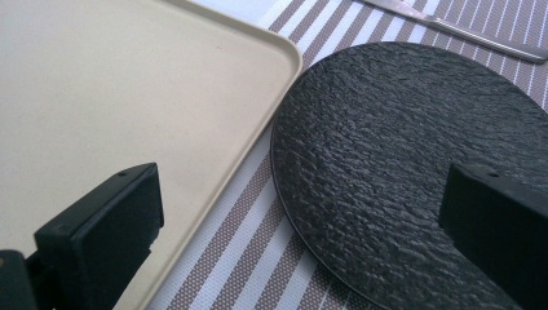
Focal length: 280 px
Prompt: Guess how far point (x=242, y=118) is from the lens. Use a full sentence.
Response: The distance from the camera to point (x=242, y=118) is 9.0 inches.

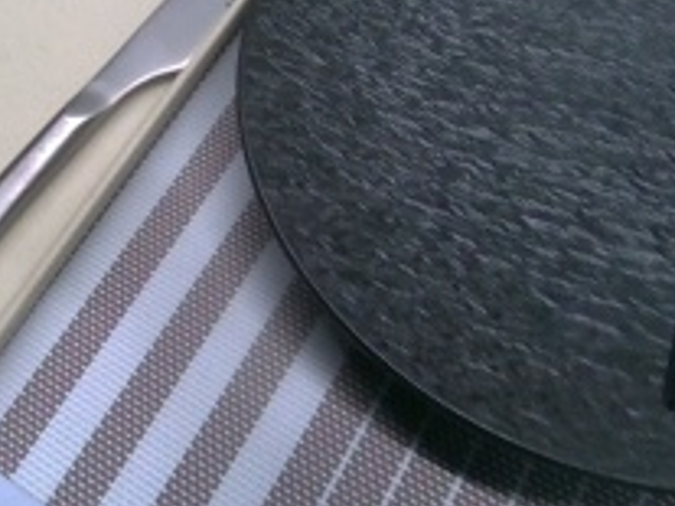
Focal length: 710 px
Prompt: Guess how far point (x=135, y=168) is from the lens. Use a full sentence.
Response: The distance from the camera to point (x=135, y=168) is 8.0 inches.

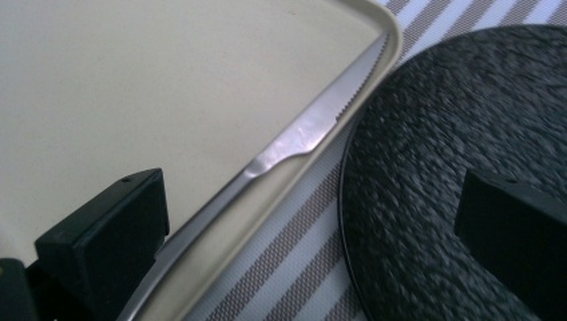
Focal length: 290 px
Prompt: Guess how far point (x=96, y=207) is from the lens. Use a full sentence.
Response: The distance from the camera to point (x=96, y=207) is 2.6 inches.

